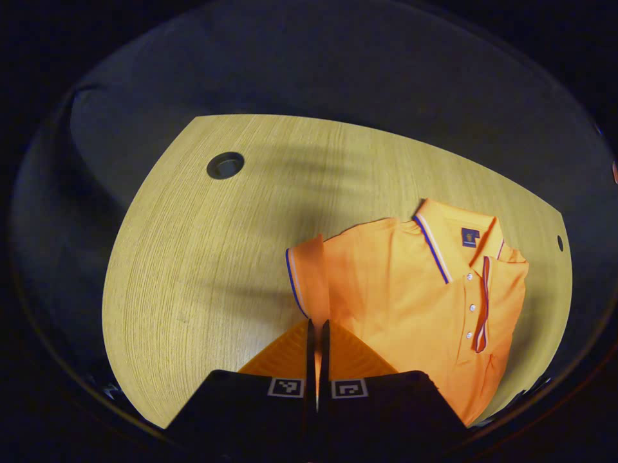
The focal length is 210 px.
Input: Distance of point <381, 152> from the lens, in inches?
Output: Estimated at 11.7 in.
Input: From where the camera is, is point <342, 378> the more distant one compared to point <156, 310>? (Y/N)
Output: N
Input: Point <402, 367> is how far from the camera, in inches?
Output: Approximately 6.5 in.
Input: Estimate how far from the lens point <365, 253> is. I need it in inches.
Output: About 8.9 in.
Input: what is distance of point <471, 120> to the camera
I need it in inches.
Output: It's about 8.3 in away.
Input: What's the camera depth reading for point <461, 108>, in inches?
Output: It's roughly 7.9 in from the lens.
